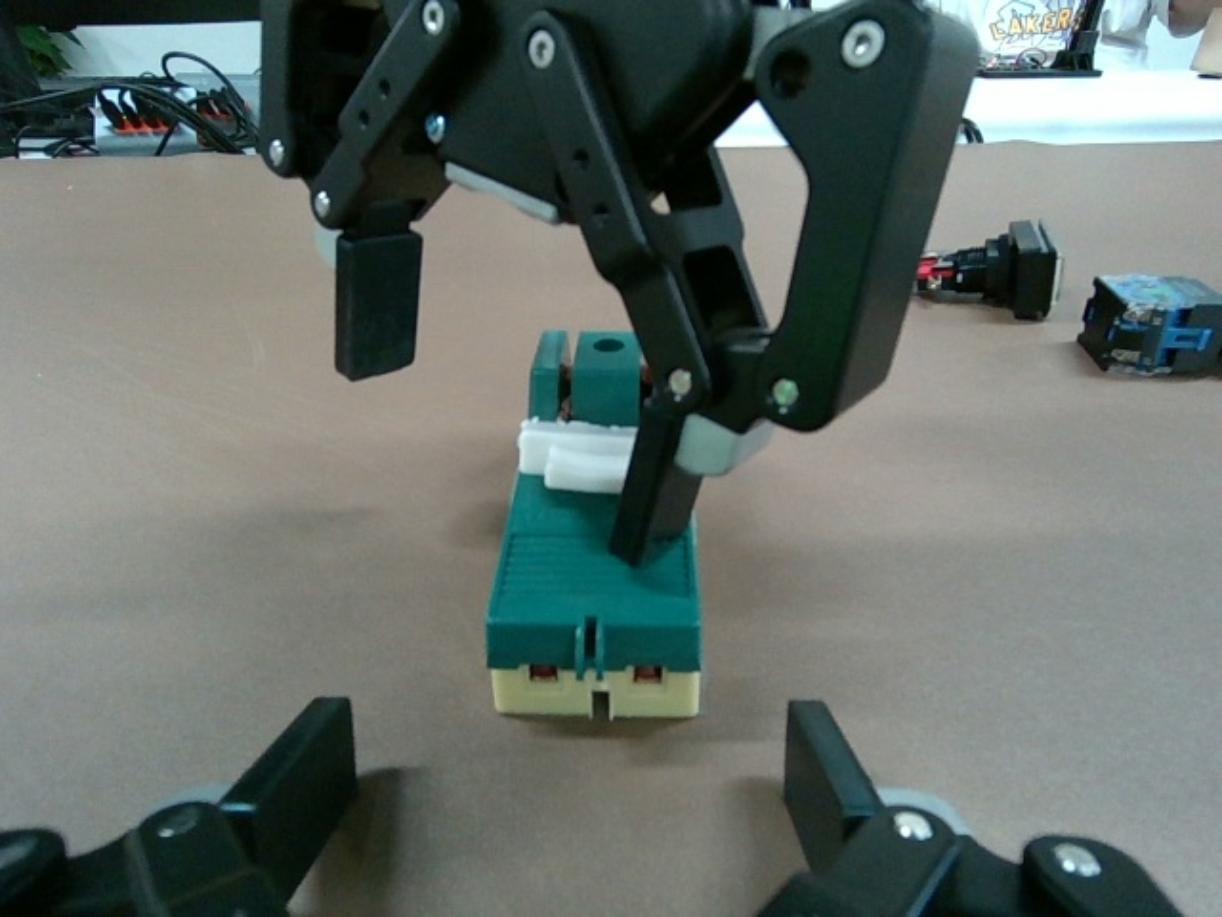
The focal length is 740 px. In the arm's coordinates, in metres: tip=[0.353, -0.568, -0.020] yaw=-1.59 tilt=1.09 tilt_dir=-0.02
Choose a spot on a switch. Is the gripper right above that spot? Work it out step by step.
Switch: pixel (596, 595)
Going straight down, the gripper lands at: (570, 746)
Gap right in the picture ≈ 0.007 m
Gap up in the picture ≈ 0.006 m
Picture right, in the arm's axes = (cos(yaw), sin(yaw)) = (cos(-1.59), sin(-1.59)) = (-0.019, -1.000)
Picture up, in the arm's axes = (-sin(yaw), cos(yaw)) = (1.000, -0.019)
Move = gap right · picture right + gap up · picture up = 0.007 · (-0.019, -1.000) + 0.006 · (1.000, -0.019) = (0.006, -0.007) m
Target = tip + move = (0.353, -0.568) + (0.006, -0.007) = (0.359, -0.575) m
Distance to move = √(0.006² + (-0.007)²) = 0.009 m
Lined up (within 0.02 m)? 0.009 < 0.02, so yes
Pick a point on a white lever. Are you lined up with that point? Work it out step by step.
White lever: pixel (575, 457)
Going straight down, the gripper lands at: (570, 746)
Gap right in the picture ≈ 0.002 m
Gap up in the picture ≈ 0.033 m
Picture right, in the arm's axes = (cos(yaw), sin(yaw)) = (cos(-1.59), sin(-1.59)) = (-0.019, -1.000)
Picture up, in the arm's axes = (-sin(yaw), cos(yaw)) = (1.000, -0.019)
Move = gap right · picture right + gap up · picture up = 0.002 · (-0.019, -1.000) + 0.033 · (1.000, -0.019) = (0.033, -0.003) m
Target = tip + move = (0.353, -0.568) + (0.033, -0.003) = (0.386, -0.571) m
Distance to move = √(0.033² + (-0.003)²) = 0.033 m
Lined up (within 0.02 m)? 0.033 ≥ 0.02, so no
